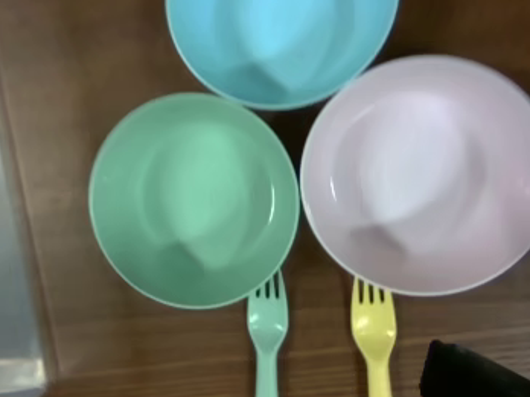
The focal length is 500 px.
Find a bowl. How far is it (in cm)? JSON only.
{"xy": [428, 175], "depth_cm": 28.8}
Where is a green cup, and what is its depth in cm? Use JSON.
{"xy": [192, 184], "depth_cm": 32.3}
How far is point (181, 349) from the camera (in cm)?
33.4
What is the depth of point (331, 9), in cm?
29.6
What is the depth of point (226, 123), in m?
0.305
